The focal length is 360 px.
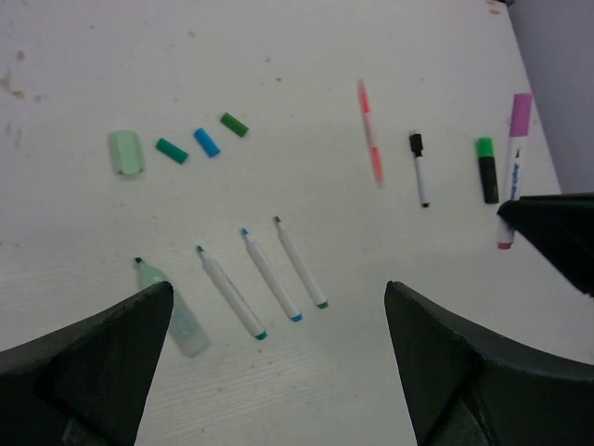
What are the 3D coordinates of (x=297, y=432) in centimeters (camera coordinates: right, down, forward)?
(-0.5, 20.9, 36.3)

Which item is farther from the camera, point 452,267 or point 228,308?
point 452,267

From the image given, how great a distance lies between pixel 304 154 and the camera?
432 millimetres

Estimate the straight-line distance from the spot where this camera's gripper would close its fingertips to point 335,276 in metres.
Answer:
0.275

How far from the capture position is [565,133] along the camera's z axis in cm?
68.2

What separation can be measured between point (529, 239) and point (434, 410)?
0.219 metres

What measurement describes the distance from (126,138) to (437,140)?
1.380 feet

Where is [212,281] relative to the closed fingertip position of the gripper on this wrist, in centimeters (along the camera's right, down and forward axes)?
(-8.1, 3.0, 20.8)

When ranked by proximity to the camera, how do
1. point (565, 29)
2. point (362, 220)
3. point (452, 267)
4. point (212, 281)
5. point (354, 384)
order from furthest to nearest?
1. point (565, 29)
2. point (452, 267)
3. point (362, 220)
4. point (354, 384)
5. point (212, 281)

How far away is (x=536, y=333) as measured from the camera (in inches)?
21.64

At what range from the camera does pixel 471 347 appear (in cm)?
8.0

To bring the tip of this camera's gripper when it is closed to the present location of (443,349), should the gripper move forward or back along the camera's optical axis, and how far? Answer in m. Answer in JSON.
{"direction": "back", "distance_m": 0.057}

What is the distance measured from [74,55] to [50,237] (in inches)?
6.98

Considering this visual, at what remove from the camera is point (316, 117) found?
451 millimetres

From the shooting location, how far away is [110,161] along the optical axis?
33.8 centimetres

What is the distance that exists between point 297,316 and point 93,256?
20.2 centimetres

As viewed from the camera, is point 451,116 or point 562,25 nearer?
point 451,116

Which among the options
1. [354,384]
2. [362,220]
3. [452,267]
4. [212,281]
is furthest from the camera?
[452,267]

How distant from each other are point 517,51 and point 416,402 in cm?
79.3

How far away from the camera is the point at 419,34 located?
1.874 feet

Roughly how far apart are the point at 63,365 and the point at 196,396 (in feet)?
0.947

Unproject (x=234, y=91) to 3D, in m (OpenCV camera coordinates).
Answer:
(-0.078, -0.152, 0.409)

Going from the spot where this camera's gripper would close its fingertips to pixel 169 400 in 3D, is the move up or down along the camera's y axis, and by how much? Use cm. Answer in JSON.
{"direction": "down", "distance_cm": 13.1}

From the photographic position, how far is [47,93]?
1.072ft

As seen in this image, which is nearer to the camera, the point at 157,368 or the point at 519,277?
the point at 157,368

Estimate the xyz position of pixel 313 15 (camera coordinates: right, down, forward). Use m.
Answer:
(0.014, -0.283, 0.483)

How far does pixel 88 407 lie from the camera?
84 millimetres
